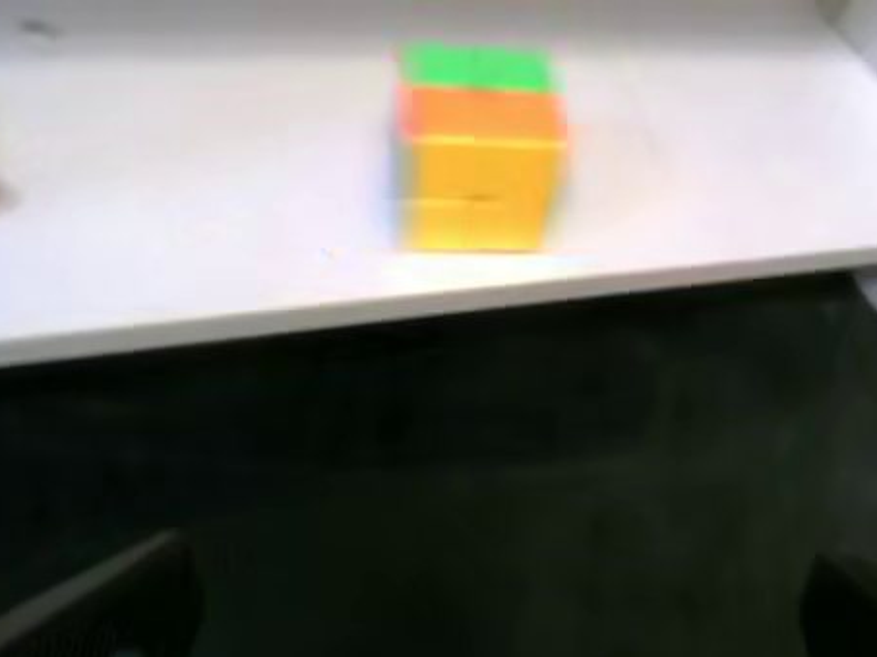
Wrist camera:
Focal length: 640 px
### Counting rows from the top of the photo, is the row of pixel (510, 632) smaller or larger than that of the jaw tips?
The row number is larger for pixel (510, 632).

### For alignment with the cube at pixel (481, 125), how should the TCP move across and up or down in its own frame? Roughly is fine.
Move the gripper 1 centimeter left and 4 centimeters up.

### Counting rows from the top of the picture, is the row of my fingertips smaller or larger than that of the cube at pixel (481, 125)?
The row number is larger for the fingertips.

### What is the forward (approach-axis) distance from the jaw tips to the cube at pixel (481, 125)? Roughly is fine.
About 13 centimeters, forward only.

